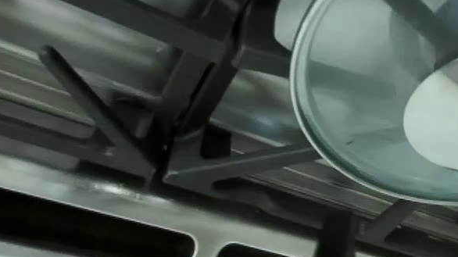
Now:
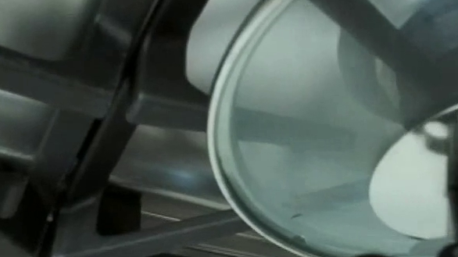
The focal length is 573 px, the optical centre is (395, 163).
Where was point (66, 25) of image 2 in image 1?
out of view
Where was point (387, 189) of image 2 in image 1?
[414, 126]
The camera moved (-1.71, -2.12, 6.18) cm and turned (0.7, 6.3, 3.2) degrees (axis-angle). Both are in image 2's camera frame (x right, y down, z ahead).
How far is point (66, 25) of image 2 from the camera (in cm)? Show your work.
Same point in image 1: out of view, so can't triangulate
Depth by eye: about 20.3 cm
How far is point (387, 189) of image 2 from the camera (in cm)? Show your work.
Same point in image 1: (414, 126)
Lens distortion: small
Without the rotation = (414, 126) rotated by (-0.7, -6.3, -3.2) degrees = (349, 134)
Shift in y = 134 - 189 = -55 px
Pixels from centre = 134 - 163 = -29 px
Depth = (focal length * move down - pixels from centre * move ahead) / shift = (573 * (-2.12) - (-29) * 6.18) / (-55) = (-1214.76 - (-179.22)) / (-55) = -1035.54 / (-55) = 18.8 cm
